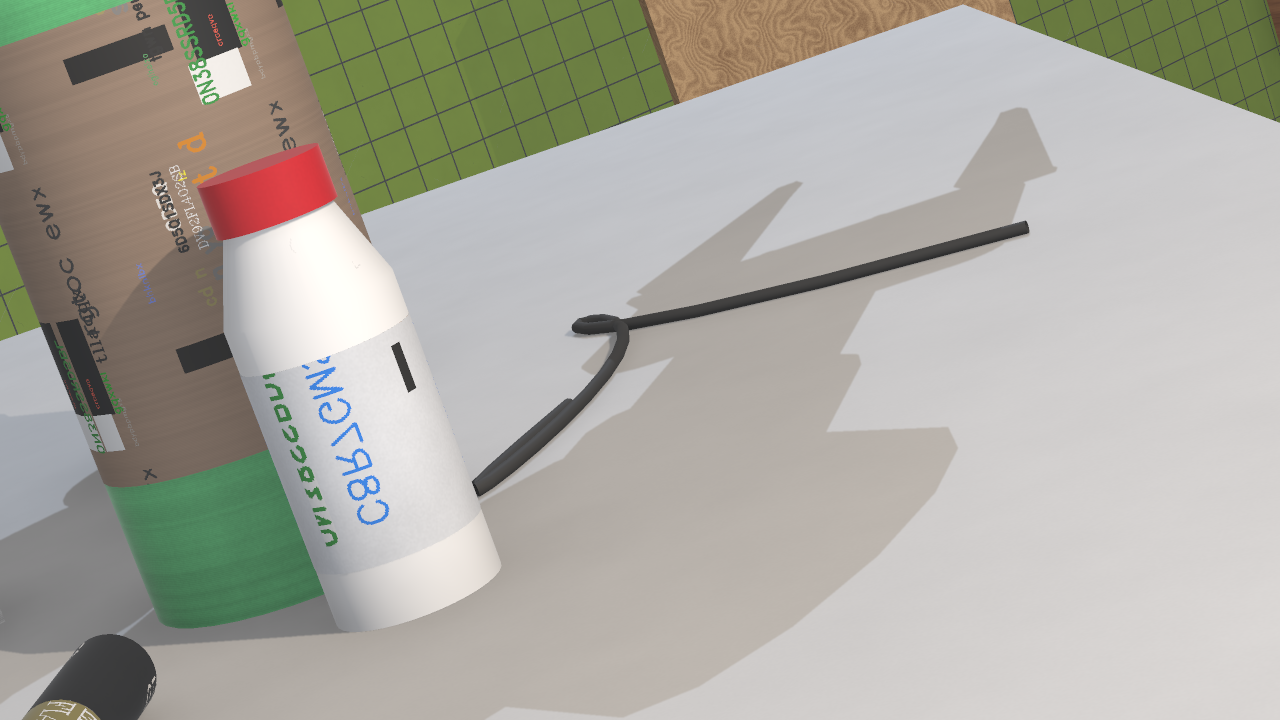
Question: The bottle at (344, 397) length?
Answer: 112 millimetres

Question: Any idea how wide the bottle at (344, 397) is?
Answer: 41 millimetres

